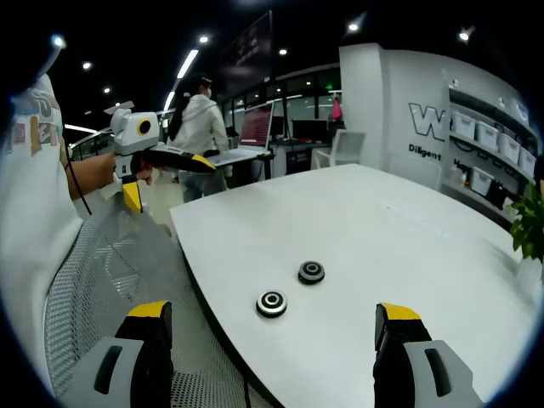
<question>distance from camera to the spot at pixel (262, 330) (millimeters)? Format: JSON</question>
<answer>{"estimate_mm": 204}</answer>
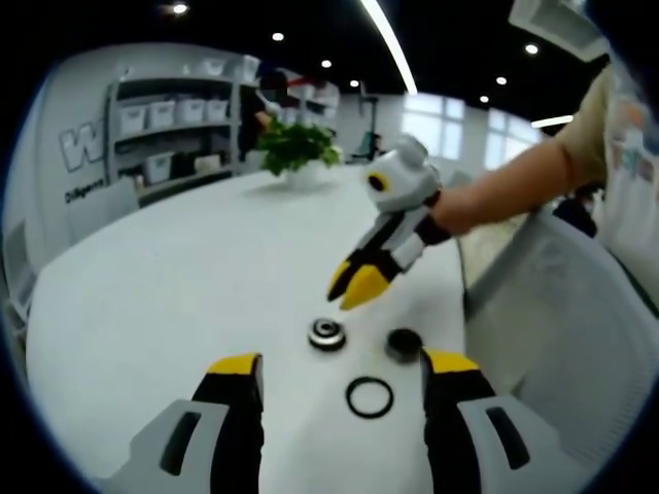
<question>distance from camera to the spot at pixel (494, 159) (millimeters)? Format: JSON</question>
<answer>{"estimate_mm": 3559}</answer>
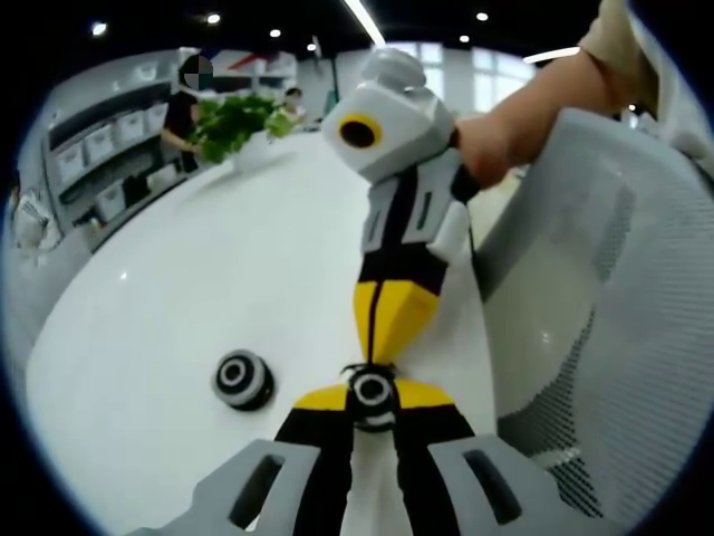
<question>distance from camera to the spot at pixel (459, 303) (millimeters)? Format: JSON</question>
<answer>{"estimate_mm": 186}</answer>
